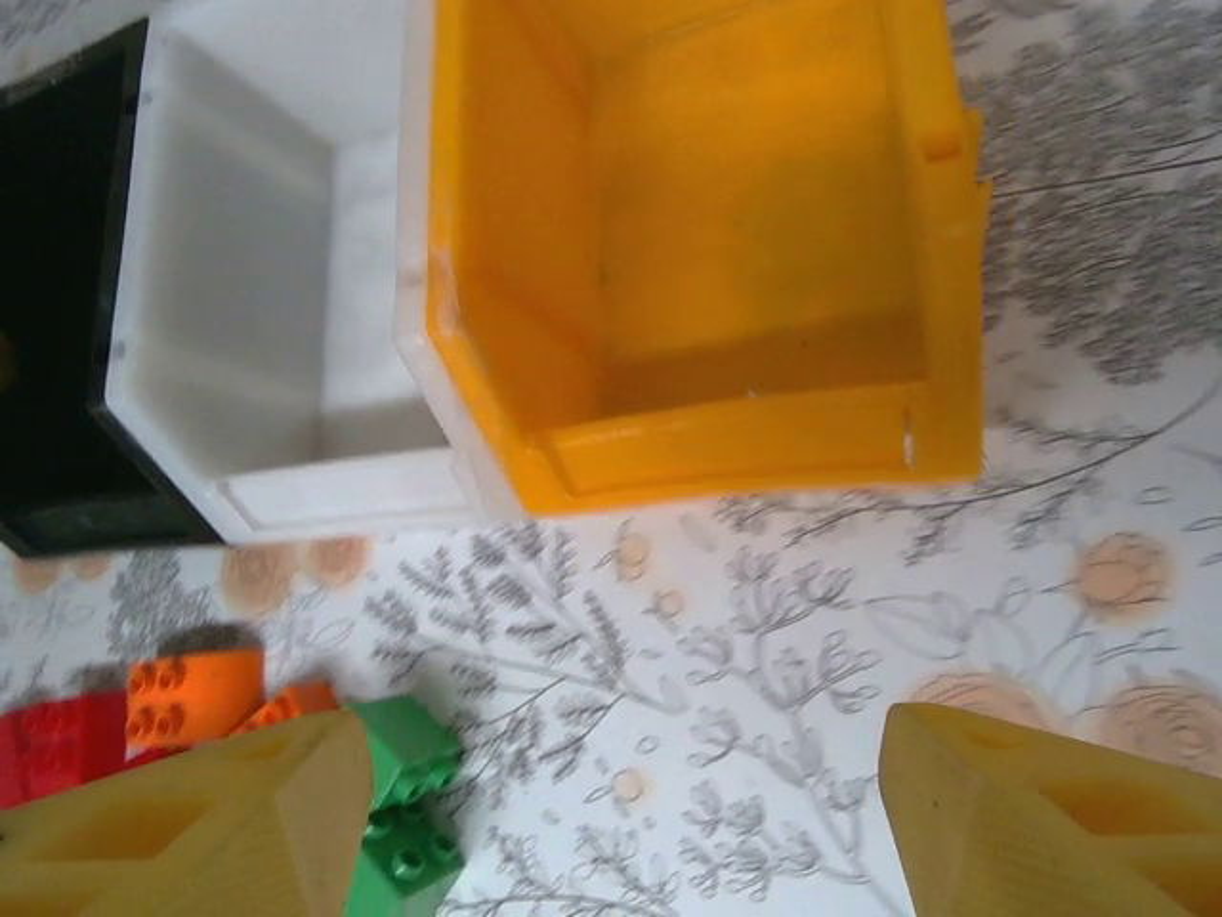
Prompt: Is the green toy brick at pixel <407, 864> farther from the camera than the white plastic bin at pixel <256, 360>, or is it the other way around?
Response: white plastic bin

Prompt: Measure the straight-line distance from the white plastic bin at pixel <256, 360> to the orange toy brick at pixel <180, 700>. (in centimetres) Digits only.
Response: 12.9

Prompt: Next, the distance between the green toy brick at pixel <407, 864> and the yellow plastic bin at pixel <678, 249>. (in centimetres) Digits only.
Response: 20.5

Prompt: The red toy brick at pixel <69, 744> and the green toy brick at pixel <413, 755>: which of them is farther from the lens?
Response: red toy brick

